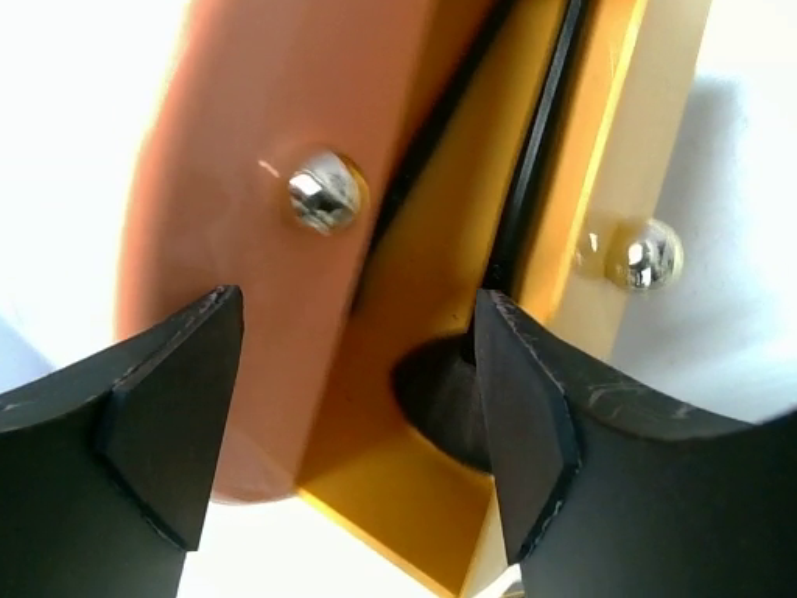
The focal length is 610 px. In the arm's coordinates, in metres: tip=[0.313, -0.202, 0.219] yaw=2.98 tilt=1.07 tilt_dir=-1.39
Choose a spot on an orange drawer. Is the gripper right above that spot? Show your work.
Orange drawer: pixel (654, 41)
Where the gripper would land: (578, 293)
Offset right in the picture ≈ 0.063 m
Offset up in the picture ≈ 0.069 m
Picture right, in the arm's axes = (cos(yaw), sin(yaw)) = (cos(2.98), sin(2.98)) = (-0.987, 0.161)
Picture up, in the arm's axes = (-sin(yaw), cos(yaw)) = (-0.161, -0.987)
Move = offset right × picture right + offset up × picture up = 0.063 × (-0.987, 0.161) + 0.069 × (-0.161, -0.987) = (-0.073, -0.058) m
Goal = tip + move = (0.313, -0.202) + (-0.073, -0.058) = (0.240, -0.260) m
Length of the move = √((-0.073)² + (-0.058)²) = 0.093 m
Lined up (within 0.02 m)? 0.093 ≥ 0.02, so no
